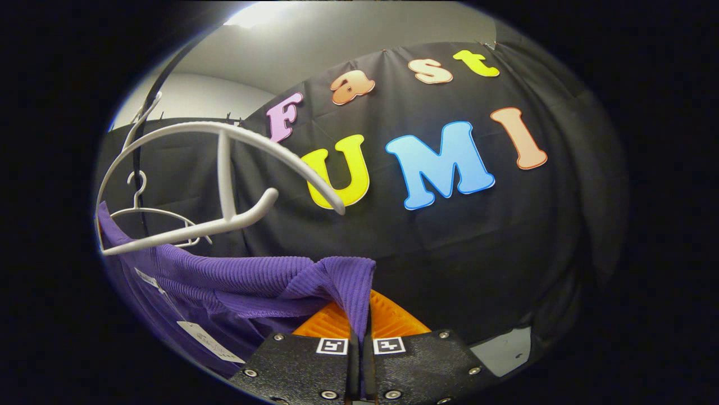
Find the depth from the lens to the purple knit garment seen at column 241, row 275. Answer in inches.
4.9 inches.

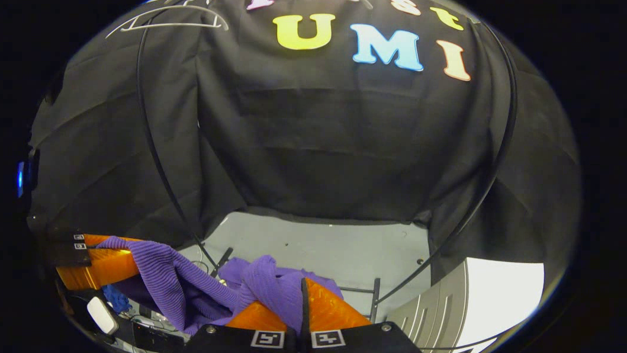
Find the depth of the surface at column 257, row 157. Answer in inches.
39.5 inches.

